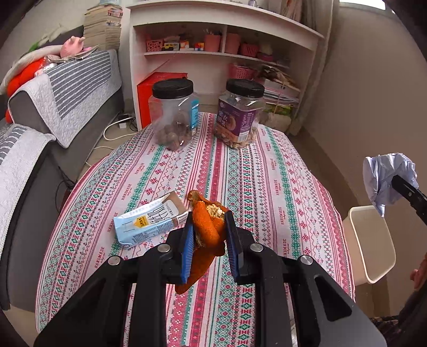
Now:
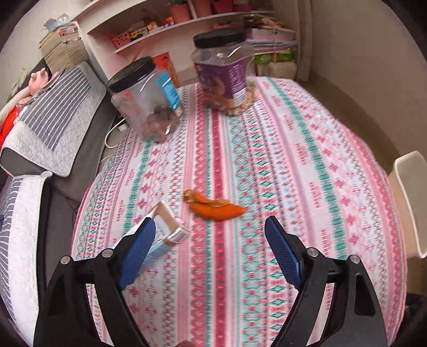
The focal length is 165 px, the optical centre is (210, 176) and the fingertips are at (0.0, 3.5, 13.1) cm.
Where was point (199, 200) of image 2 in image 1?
[201, 199]
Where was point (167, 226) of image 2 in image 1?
[176, 209]
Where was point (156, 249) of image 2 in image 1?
[163, 223]
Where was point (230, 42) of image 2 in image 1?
[252, 95]
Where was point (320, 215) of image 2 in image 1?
[283, 229]
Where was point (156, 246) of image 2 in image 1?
[164, 222]
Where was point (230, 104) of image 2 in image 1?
[234, 139]
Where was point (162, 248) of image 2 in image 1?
[168, 224]
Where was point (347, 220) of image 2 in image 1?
[303, 237]
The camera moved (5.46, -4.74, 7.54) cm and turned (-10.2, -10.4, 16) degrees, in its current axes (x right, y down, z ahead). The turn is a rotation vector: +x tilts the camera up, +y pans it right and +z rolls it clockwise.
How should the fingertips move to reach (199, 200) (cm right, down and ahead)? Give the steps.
In image 1: (201, 199)
Lens distortion: small
Without the rotation = (201, 199) rotated by (10.2, 10.4, -16) degrees = (233, 167)
Parallax in x = 233 − 199 = 34 px
Pixels from centre = 233 − 210 = 23 px
Depth = (focal length × move right − pixels from centre × move ahead) ÷ parallax = (165 × 5.46 − 23 × 7.54) ÷ 34 = (900.9 − 173.42) ÷ 34 = 727.48 ÷ 34 = 21.4 cm
Right of the camera = (x − centre x) × depth ÷ focal length = (199 − 210) × 21.4 ÷ 165 = -1.4 cm
Down from the camera = (y − centre y) × depth ÷ focal length = (200 − 176) × 21.4 ÷ 165 = 3.1 cm
From the fingertips = (right, down, depth) − fingertips = (-1.4, 3.1, 21.4) − (0.0, 3.5, 13.1) = (-1.4, -0.4, 8.3) cm
Between the fingers? no
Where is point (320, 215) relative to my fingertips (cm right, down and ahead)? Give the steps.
In image 1: (283, 229)
Lens distortion: large, but it mostly cancels out here
Without the rotation = (283, 229) rotated by (10.2, 10.4, -16) degrees = (328, 174)
Parallax in y = 174 − 215 = -41 px
Pixels from centre = 174 − 176 = -2 px
Depth = (focal length × move down − pixels from centre × move ahead) ÷ parallax = (165 × (-4.74) − (-2) × 7.54) ÷ (-41) = (-782.1 − (-15.08)) ÷ (-41) = -767.02 ÷ (-41) = 18.7 cm
Right of the camera ≈ 15.3 cm
Down from the camera ≈ 5.4 cm
From the fingertips = (right, down, depth) − fingertips = (15.3, 5.4, 18.7) − (0.0, 3.5, 13.1) = (15.3, 1.9, 5.6) cm
Between the fingers? no
